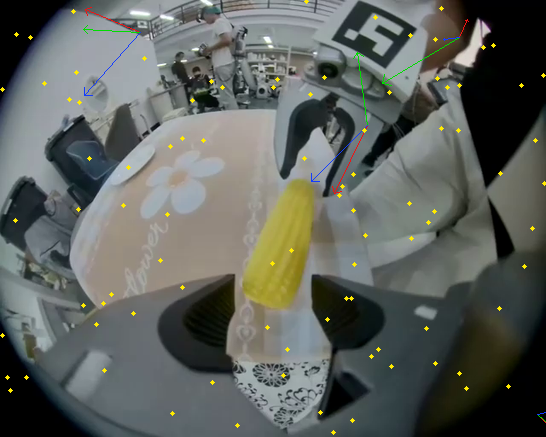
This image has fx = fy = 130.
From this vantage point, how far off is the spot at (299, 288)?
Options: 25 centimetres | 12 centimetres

12 centimetres

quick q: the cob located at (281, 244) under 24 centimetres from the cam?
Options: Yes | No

Yes

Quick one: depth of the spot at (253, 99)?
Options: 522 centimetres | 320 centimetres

320 centimetres

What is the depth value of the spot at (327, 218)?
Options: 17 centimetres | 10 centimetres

17 centimetres

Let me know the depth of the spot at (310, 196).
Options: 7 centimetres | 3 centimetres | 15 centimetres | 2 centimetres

15 centimetres

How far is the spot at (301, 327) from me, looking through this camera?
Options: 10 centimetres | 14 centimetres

10 centimetres

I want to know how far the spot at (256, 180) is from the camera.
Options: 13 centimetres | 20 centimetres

20 centimetres

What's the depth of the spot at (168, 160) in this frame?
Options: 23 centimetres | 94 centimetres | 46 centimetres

23 centimetres

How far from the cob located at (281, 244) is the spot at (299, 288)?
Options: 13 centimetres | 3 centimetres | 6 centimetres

6 centimetres

